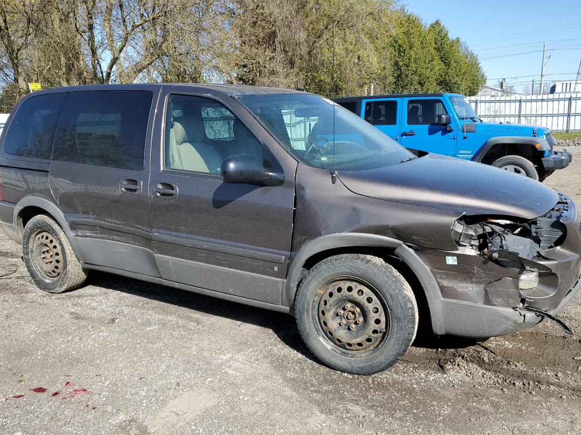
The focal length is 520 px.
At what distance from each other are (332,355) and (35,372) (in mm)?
2051

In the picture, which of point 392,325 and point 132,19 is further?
point 132,19

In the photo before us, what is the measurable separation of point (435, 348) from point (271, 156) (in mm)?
1832

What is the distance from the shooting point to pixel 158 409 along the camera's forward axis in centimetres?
311

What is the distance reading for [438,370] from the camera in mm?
3492

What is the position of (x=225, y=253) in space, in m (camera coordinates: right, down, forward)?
(-0.48, 0.27, 3.82)

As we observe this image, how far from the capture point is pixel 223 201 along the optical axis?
3.74m

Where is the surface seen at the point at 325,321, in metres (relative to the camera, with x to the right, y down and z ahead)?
(0.23, 0.70, 3.48)

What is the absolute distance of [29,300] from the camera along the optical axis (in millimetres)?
4997

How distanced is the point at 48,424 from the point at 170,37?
14580mm

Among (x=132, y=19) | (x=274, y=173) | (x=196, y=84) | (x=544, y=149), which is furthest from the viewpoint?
(x=132, y=19)

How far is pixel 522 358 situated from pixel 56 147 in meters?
4.21

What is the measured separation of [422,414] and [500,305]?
791 mm

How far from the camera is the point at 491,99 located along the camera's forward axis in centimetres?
2853

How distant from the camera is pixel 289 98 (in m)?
4.32

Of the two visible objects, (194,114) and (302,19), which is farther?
(302,19)

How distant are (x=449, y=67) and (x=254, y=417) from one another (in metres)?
47.5

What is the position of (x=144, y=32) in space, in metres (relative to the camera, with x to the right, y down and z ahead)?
(-4.55, -5.75, 16.34)

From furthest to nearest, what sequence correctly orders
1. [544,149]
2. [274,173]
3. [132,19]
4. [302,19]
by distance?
[302,19], [132,19], [544,149], [274,173]

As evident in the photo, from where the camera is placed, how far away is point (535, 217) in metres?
3.16

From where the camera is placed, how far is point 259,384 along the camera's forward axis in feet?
11.1

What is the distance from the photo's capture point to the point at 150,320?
14.6 ft

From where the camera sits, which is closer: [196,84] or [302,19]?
[196,84]
